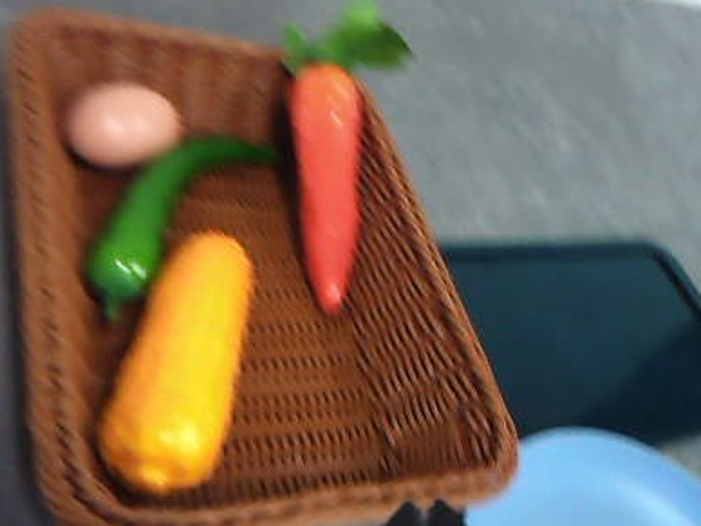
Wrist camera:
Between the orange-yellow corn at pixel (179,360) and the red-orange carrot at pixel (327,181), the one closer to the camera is the orange-yellow corn.
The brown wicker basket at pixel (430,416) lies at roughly 38.9cm from the camera.
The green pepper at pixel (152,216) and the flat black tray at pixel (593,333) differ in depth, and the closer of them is the green pepper.
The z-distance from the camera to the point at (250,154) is 48.7cm.
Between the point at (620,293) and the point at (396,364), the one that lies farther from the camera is the point at (620,293).
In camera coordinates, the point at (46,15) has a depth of 43.9cm.
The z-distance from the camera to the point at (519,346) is 49.4cm.
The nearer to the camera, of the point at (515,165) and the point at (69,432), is the point at (69,432).
